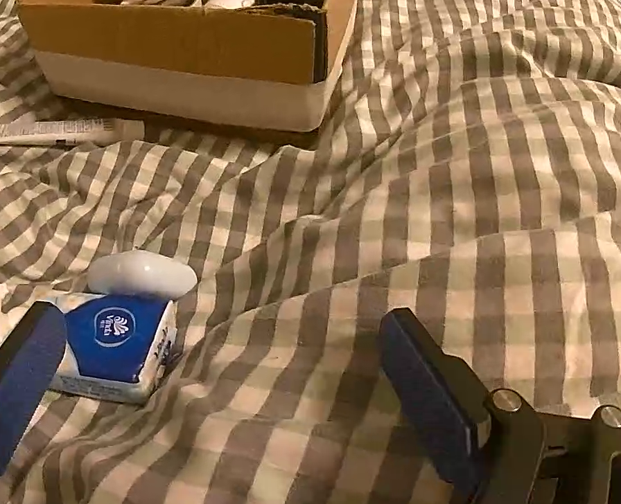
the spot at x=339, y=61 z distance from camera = 27.2 cm
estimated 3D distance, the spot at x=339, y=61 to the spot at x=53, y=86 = 21.0 cm
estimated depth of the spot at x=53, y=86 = 26.2 cm
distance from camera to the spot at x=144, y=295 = 18.3 cm
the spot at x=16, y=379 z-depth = 7.3 cm
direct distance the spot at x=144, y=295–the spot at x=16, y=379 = 11.2 cm
